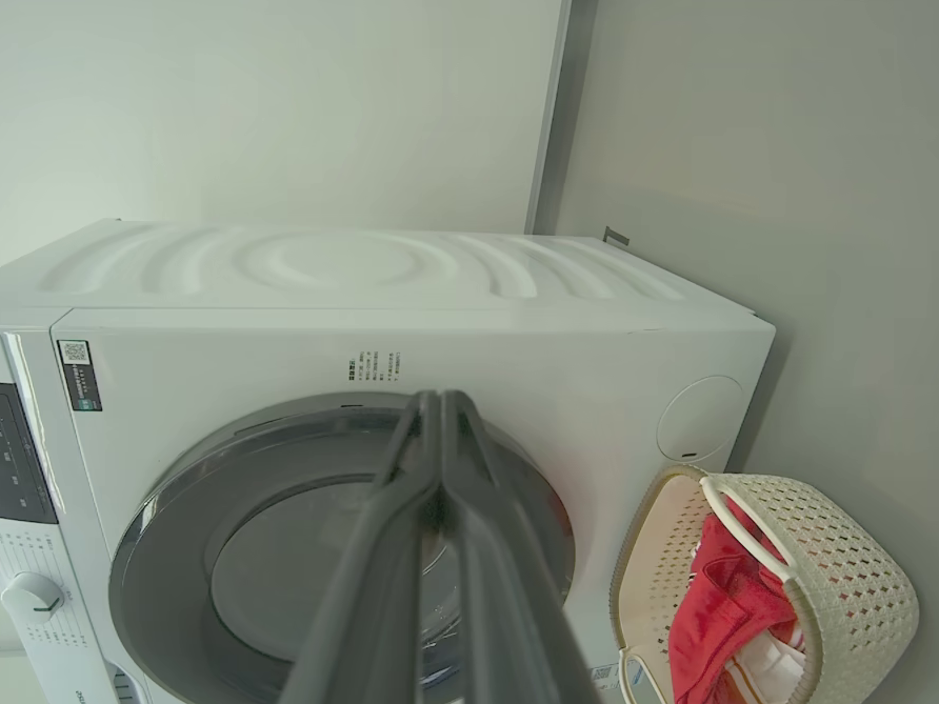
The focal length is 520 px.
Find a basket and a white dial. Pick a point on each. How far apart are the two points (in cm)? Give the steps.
Basket: pixel (845, 584), depth ≈ 35.1 cm
White dial: pixel (31, 598), depth ≈ 45.0 cm
Difference across the image ≈ 64.6 cm
Depth difference = 45.0 − 35.1 = 9.9 cm
Total distance = √(difference across the image² + depth difference²) = √(64.6² + 9.9²) = 65.4 cm
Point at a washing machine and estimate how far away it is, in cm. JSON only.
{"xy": [124, 389], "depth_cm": 38.6}
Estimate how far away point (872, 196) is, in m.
0.415
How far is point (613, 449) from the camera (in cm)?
51.2
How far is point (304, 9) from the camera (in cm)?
79.9
